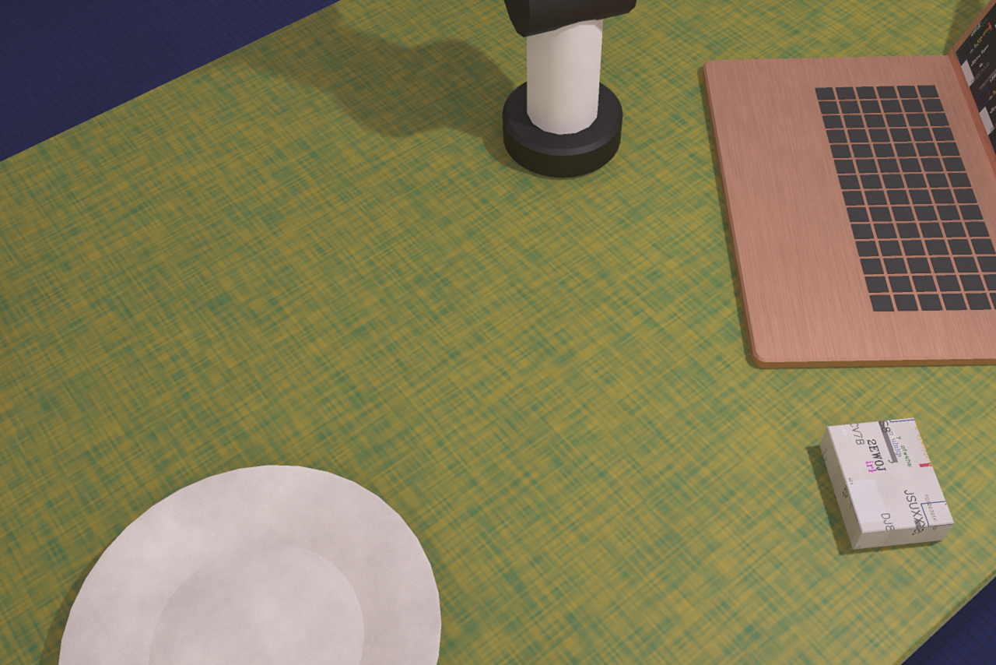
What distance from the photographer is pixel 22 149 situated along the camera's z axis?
2170 mm

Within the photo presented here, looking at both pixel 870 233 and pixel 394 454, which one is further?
pixel 870 233

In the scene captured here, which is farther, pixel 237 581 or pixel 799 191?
pixel 799 191

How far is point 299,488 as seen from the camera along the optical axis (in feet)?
2.50

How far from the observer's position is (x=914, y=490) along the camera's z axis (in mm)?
736

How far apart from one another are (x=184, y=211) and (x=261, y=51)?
0.720ft

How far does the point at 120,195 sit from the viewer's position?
961mm

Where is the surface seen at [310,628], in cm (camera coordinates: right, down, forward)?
(-12.5, 19.7, 71.4)

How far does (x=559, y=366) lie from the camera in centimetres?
83.8

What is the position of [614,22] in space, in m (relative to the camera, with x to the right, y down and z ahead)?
(0.118, -0.315, 1.087)

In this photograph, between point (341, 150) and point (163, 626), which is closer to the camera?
point (163, 626)

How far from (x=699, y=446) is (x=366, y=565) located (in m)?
0.26

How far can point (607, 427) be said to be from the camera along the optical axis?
2.638 feet

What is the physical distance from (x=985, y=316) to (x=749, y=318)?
18.4cm

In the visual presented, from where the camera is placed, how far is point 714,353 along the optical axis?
2.762ft

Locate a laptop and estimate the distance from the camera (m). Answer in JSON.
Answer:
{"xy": [863, 203], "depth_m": 0.914}

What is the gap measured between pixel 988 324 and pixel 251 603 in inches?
23.32

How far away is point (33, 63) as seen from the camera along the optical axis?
2330 mm
